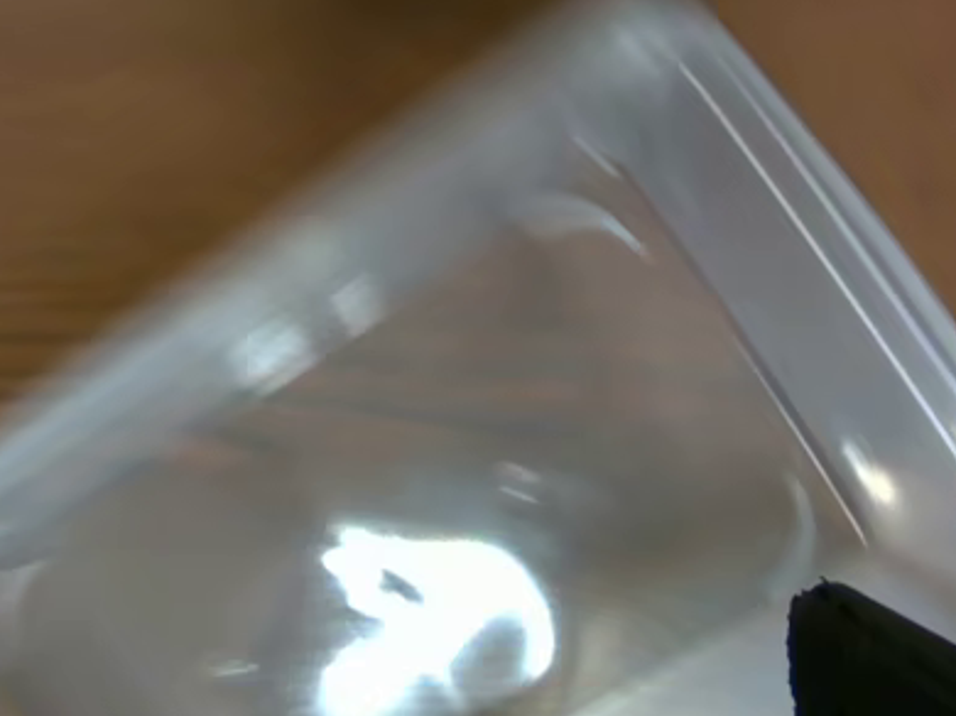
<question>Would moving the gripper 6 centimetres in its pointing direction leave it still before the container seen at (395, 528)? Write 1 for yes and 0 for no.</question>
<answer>1</answer>
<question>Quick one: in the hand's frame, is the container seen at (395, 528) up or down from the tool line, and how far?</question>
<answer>down 10.9 centimetres</answer>
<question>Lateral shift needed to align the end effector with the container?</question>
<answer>left 0.5 centimetres</answer>
